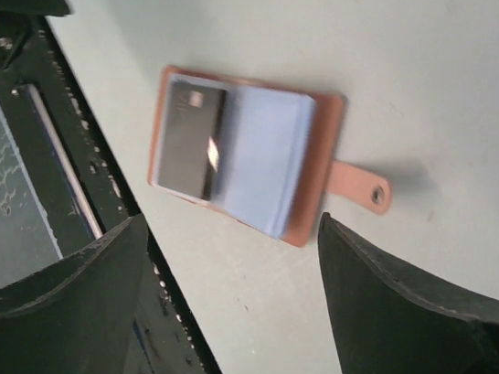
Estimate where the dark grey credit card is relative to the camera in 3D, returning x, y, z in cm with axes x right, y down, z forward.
(-3.7, -1.1, 31.0)
